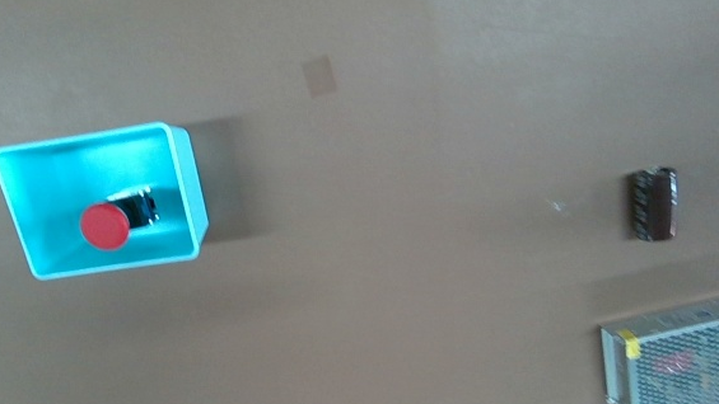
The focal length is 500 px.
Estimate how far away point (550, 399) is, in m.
0.517
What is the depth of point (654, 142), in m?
0.430
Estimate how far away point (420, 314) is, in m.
0.487
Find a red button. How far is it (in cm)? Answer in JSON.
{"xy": [103, 222], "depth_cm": 38.3}
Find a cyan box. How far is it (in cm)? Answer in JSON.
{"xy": [50, 178], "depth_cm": 43.6}
